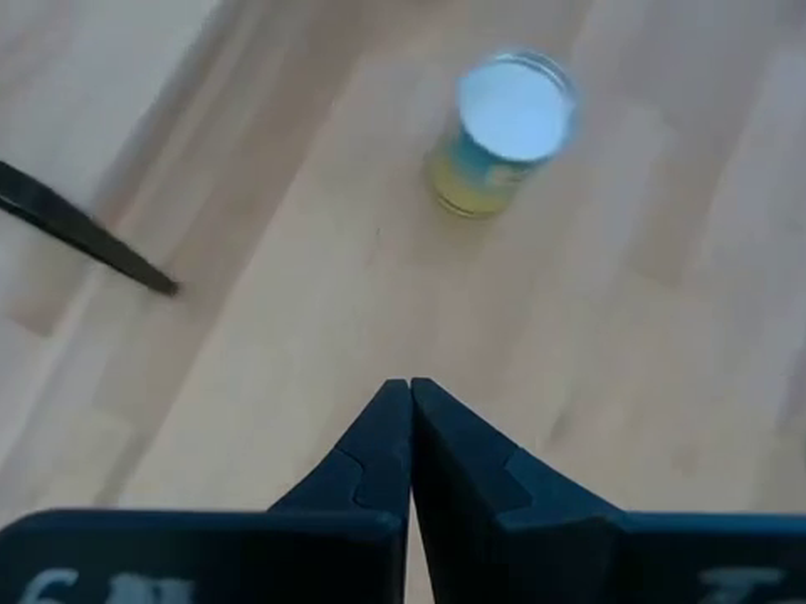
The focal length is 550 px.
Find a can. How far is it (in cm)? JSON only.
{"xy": [509, 133], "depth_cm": 30.0}
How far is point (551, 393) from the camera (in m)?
0.369
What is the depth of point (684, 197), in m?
0.398
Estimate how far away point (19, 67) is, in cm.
32.7
